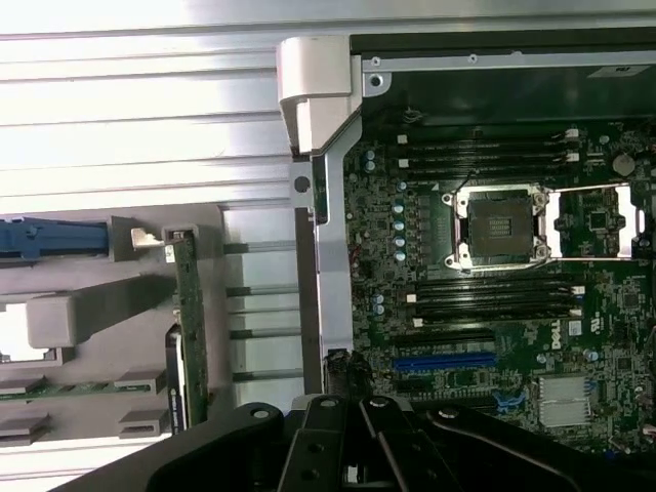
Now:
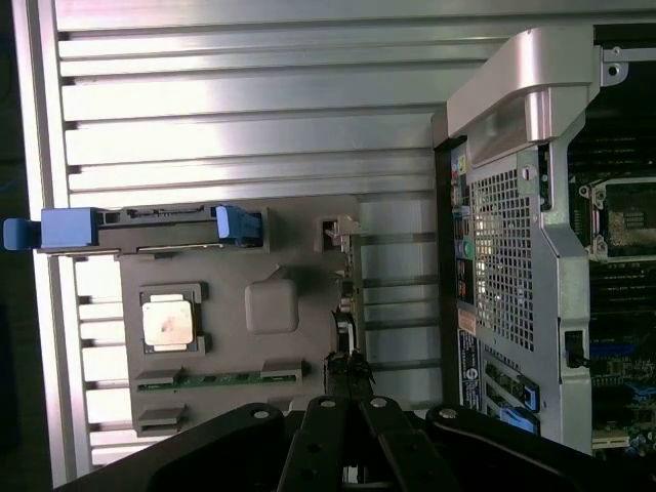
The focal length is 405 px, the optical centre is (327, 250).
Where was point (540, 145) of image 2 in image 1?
[314, 156]
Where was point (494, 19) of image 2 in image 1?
[360, 24]
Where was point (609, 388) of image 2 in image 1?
[474, 400]
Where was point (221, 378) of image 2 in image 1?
[79, 388]
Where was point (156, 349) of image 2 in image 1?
[12, 358]
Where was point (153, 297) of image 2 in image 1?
[8, 306]
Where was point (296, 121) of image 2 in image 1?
[159, 129]
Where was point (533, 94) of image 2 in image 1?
[299, 105]
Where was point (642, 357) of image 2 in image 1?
[509, 367]
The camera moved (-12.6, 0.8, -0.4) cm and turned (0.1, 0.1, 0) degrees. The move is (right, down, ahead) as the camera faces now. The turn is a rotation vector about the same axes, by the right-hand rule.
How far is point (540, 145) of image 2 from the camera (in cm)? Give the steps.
Same point in image 1: (314, 156)
Lens distortion: small
With the camera's turn undone = (314, 156) rotated by (-0.1, -0.1, 0) degrees = (313, 157)
Shift in x = 313 - 540 = -227 px
Pixels from centre = 313 - 327 = -14 px
Depth = (focal length * move right - pixels from centre * move ahead) / shift = (405 * (-12.6) - (-14) * (-0.4)) / (-227) = (-5103 - 5.6) / (-227) = -5108.6 / (-227) = 22.5 cm
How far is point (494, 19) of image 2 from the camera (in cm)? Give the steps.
Same point in image 1: (360, 24)
Lens distortion: small
With the camera's turn undone = (360, 24) rotated by (-0.1, -0.1, 0) degrees = (359, 25)
Shift in x = 359 - 494 = -135 px
Pixels from centre = 359 - 327 = 32 px
Depth = (focal length * move right - pixels from centre * move ahead) / shift = (405 * (-12.6) - 32 * (-0.4)) / (-135) = (-5103 - (-12.8)) / (-135) = -5090.2 / (-135) = 37.7 cm
